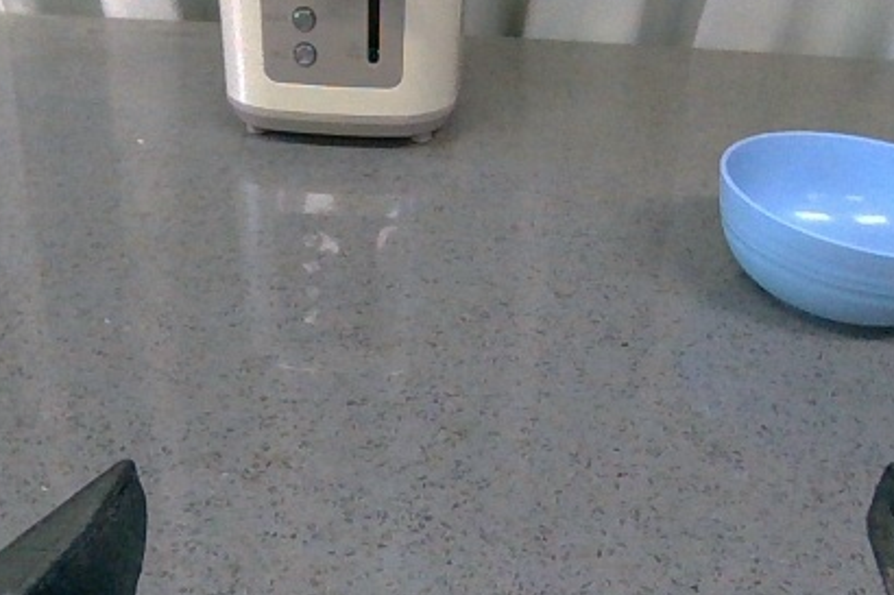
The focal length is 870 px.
What distance separates the blue bowl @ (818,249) from the camera (cm)? about 36.3 cm
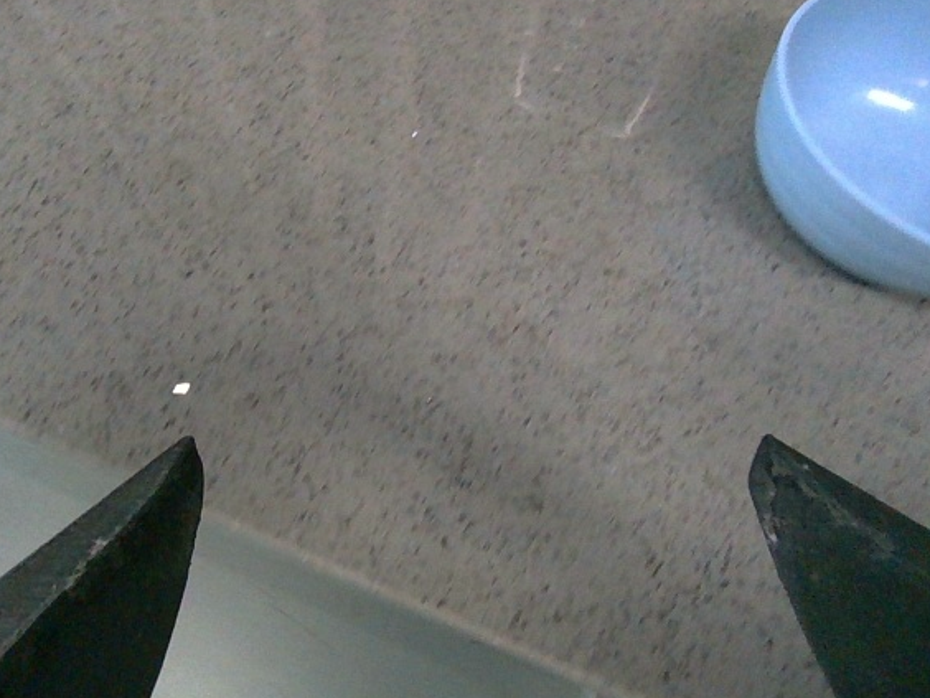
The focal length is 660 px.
What distance separates the blue bowl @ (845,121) from the camera (cm)? about 28.6 cm
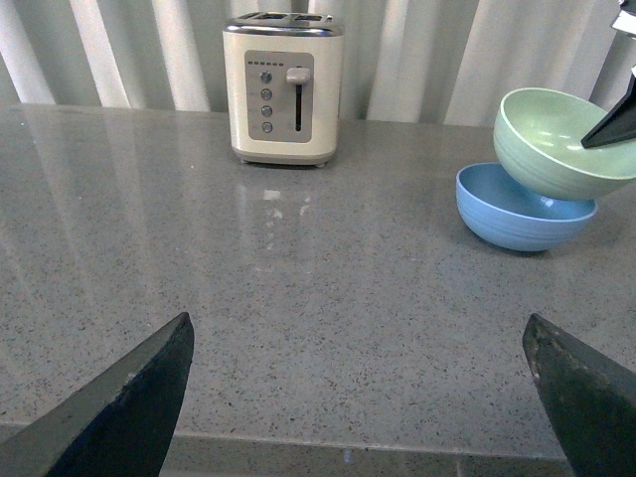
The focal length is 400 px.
What distance separates the green bowl @ (542,124) from the camera (cm)? about 42.3 cm
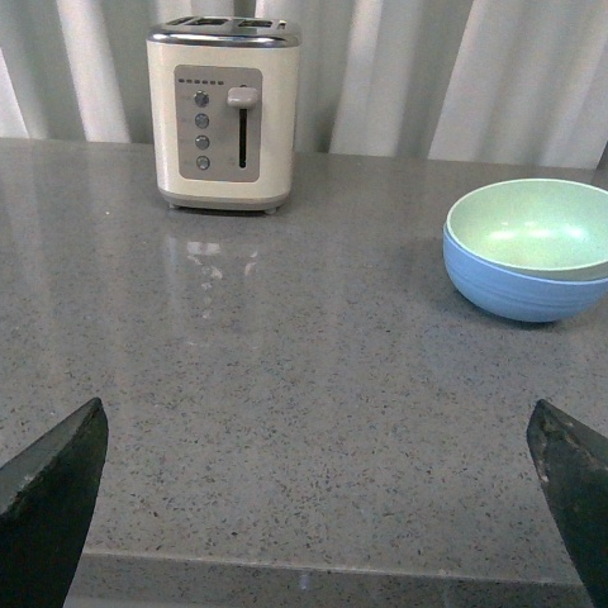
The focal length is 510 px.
What distance separates the green bowl @ (551,228) from the camera (cm)? about 43.6 cm
